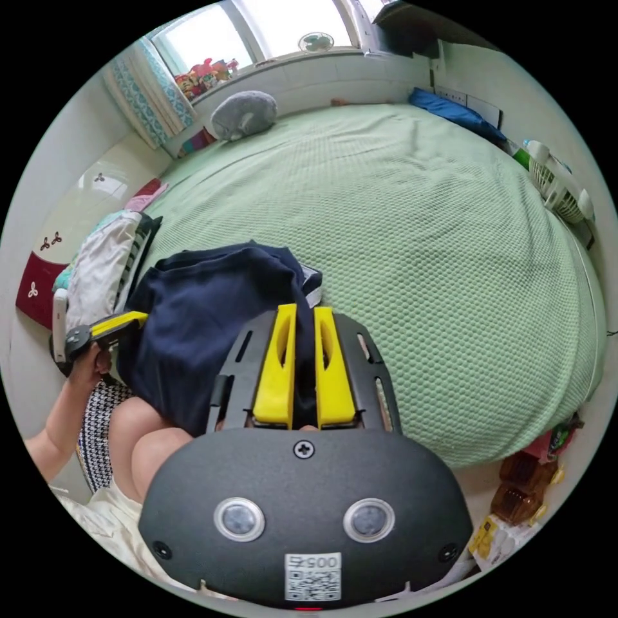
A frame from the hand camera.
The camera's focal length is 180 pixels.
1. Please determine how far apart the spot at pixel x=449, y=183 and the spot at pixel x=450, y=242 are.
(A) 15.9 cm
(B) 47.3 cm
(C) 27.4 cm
A
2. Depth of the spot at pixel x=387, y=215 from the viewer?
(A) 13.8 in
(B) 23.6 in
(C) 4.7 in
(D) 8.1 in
D
